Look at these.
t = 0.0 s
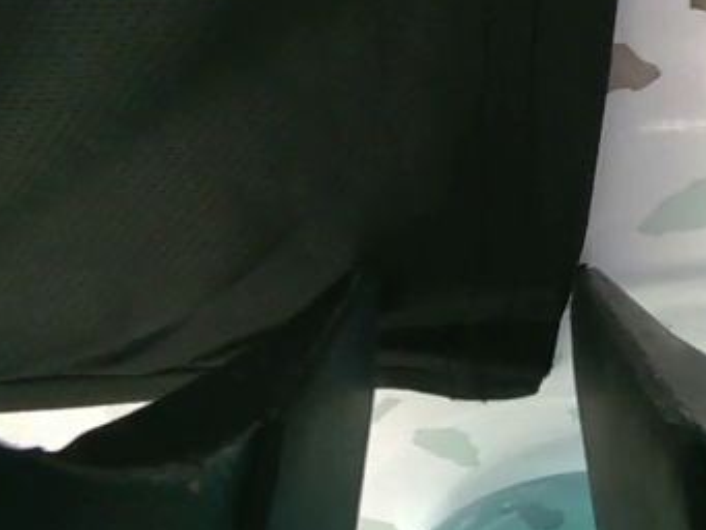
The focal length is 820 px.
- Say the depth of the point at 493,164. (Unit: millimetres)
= 129
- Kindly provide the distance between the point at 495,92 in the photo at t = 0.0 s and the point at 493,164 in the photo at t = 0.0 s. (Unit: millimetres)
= 14
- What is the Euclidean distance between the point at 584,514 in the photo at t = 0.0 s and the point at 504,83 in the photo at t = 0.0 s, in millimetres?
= 127
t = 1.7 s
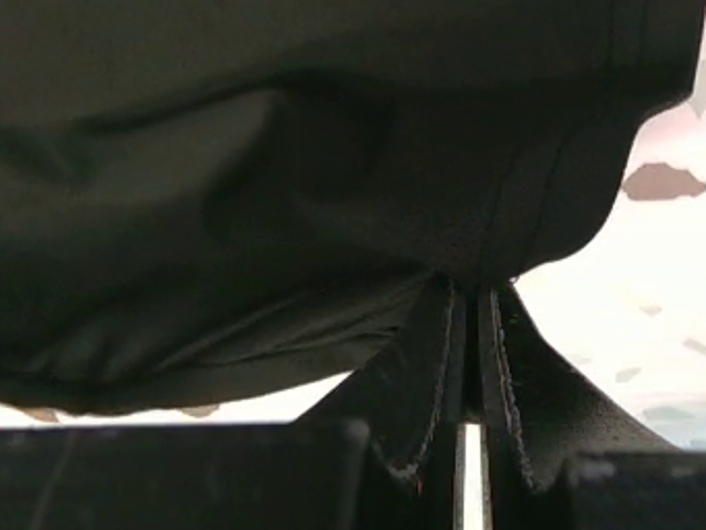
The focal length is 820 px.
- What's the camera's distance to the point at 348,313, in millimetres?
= 225
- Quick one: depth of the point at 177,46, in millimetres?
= 193
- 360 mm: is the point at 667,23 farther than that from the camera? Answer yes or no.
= no
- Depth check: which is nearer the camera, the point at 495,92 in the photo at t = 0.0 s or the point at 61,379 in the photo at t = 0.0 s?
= point at 495,92 in the photo at t = 0.0 s
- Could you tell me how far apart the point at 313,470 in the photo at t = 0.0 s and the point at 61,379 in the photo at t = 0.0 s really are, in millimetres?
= 102
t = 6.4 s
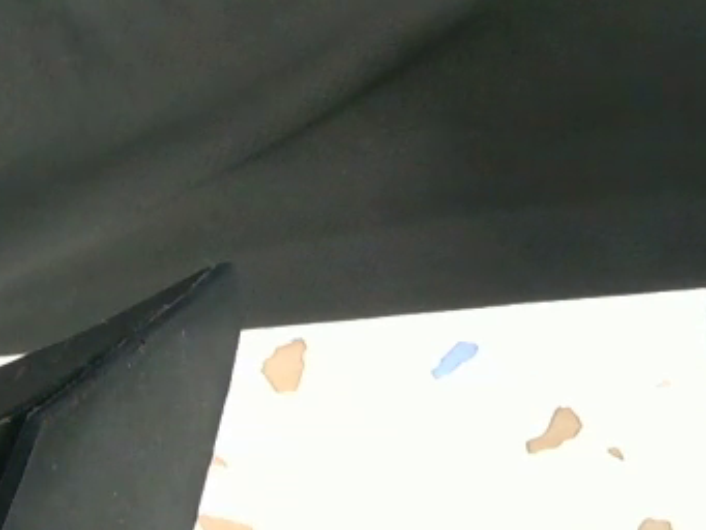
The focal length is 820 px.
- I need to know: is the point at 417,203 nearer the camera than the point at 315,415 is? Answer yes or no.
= yes
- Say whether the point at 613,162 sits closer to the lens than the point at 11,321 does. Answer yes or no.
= yes
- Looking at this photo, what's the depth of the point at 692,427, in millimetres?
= 202
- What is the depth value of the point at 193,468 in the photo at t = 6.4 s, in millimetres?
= 134
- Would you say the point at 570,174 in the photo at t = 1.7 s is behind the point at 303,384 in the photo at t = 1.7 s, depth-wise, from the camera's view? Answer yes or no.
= no
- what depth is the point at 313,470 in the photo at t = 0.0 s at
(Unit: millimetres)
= 93
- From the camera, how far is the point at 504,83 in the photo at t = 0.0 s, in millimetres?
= 118
